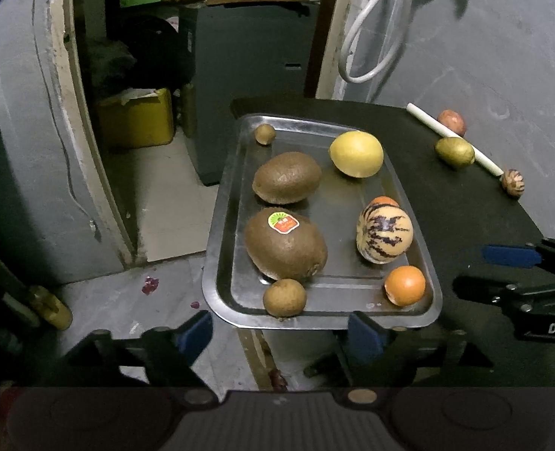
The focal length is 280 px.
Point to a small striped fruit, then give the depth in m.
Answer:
[513,180], 0.372 m

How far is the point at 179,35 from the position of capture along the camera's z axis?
3.457 ft

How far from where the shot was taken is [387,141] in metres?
0.42

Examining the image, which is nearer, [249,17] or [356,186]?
[356,186]

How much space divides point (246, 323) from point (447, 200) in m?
0.32

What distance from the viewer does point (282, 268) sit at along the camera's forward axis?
0.19m

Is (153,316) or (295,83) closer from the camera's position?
(153,316)

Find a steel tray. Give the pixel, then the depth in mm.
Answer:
[221,227], 232 mm

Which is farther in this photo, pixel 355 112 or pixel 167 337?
pixel 355 112

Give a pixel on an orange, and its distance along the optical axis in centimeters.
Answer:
(405, 285), 20.2 centimeters

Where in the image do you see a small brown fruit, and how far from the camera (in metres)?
(284,297), 0.179 metres

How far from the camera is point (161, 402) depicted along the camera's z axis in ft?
0.17

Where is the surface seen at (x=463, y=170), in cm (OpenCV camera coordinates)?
(33.1, -10.6, 41.2)

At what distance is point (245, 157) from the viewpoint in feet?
1.07

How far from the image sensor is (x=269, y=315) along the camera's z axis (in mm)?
187

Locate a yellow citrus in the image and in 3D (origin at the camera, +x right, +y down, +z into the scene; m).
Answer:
(356, 154), at (0.087, -0.080, 0.294)

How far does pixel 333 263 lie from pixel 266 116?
0.794 ft

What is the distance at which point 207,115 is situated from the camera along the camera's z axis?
1078mm

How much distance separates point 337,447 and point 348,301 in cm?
18.7

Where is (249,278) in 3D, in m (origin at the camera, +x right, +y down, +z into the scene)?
(-0.023, 0.043, 0.221)

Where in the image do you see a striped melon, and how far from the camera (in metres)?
(384, 234), 0.216 metres

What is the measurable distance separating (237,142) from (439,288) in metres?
0.27

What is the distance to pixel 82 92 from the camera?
53.5 cm
